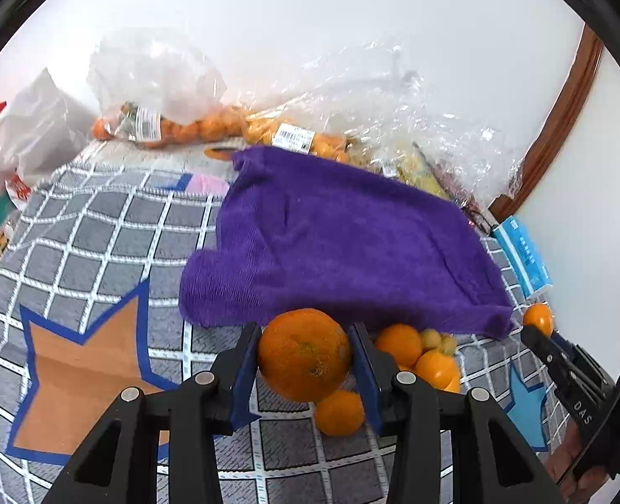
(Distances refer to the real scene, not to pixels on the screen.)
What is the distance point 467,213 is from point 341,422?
44.3cm

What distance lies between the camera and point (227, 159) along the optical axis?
1.010ft

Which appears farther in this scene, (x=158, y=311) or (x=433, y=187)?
(x=433, y=187)

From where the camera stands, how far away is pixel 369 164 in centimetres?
37.3

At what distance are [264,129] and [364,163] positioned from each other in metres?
0.16

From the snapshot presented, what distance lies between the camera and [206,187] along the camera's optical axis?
0.26 metres

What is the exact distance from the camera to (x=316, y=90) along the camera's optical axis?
0.33m

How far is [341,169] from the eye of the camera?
320 millimetres

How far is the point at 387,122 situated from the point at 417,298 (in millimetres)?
297

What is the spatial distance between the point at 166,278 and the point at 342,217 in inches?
7.89

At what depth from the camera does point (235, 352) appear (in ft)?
0.29

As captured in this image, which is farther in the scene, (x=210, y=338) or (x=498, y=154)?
(x=498, y=154)

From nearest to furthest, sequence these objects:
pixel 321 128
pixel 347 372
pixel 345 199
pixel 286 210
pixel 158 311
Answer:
pixel 347 372
pixel 158 311
pixel 286 210
pixel 345 199
pixel 321 128

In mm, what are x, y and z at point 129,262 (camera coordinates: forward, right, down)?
(172, -148, 7)

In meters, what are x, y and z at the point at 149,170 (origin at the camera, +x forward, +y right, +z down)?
(0.241, -0.182, -0.095)

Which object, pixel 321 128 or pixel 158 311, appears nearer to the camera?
pixel 158 311

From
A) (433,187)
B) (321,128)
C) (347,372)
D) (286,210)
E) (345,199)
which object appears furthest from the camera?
(433,187)

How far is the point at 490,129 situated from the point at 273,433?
463 mm

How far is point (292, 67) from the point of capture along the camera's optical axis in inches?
12.65

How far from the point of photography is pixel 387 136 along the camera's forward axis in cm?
38.4

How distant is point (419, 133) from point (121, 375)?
495mm

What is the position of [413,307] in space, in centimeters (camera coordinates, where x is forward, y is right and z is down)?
(19.5, 8.5, 4.5)

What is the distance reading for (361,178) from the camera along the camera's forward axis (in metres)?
0.33
